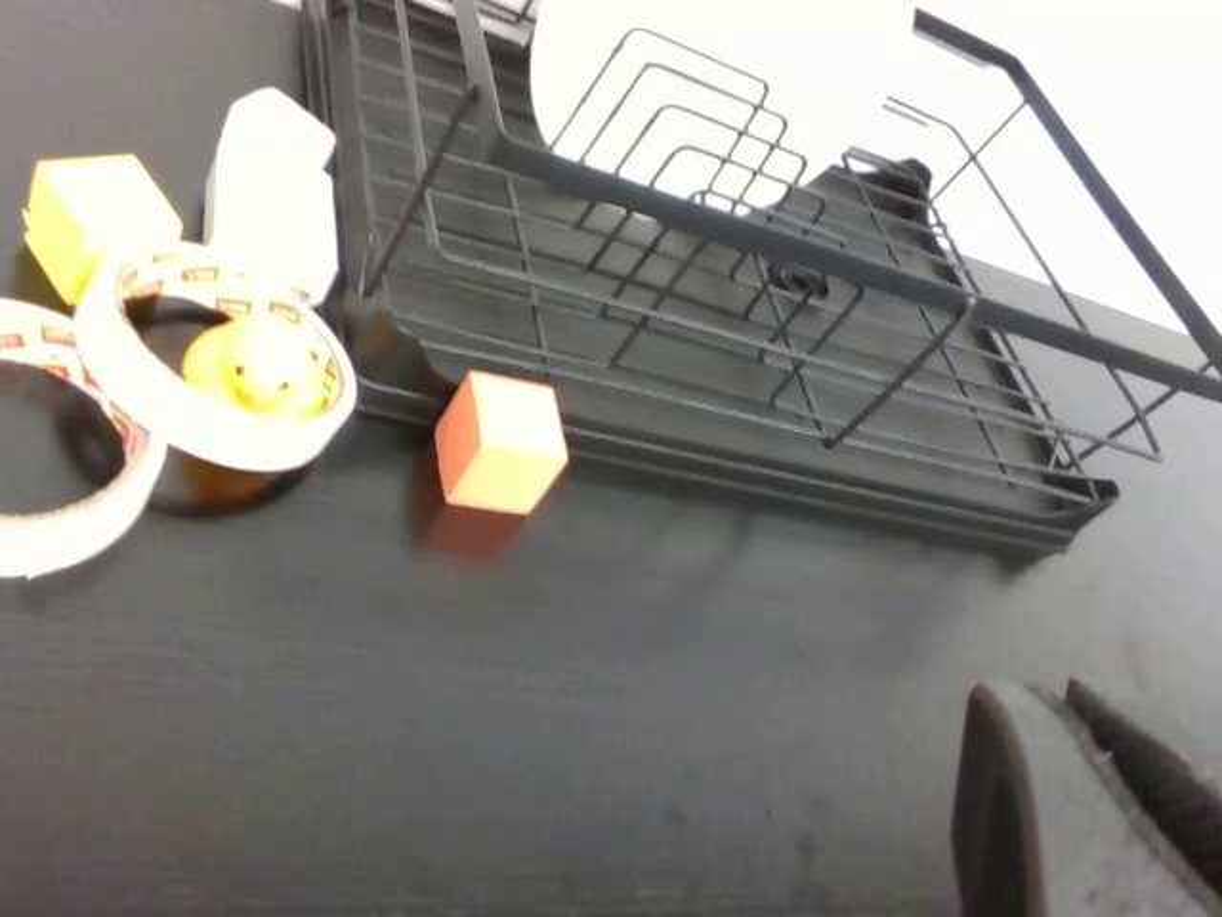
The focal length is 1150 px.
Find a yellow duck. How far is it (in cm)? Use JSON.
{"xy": [256, 363], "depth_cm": 38.2}
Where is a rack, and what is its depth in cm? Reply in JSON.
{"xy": [778, 373], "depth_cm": 59.2}
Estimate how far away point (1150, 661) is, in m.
0.624
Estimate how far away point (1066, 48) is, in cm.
70.3
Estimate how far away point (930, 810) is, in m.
0.464
